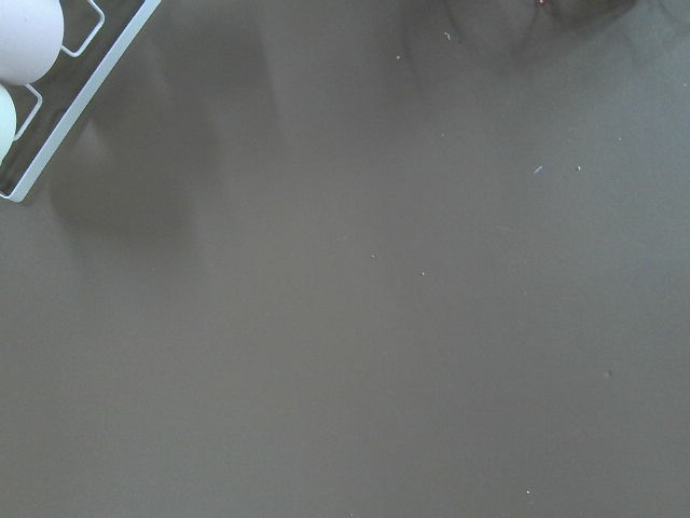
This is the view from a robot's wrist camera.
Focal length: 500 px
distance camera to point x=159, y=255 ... 16 inches.
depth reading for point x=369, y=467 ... 15 inches.
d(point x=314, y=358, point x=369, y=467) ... 4 inches.
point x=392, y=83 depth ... 16 inches.
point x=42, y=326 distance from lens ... 16 inches.
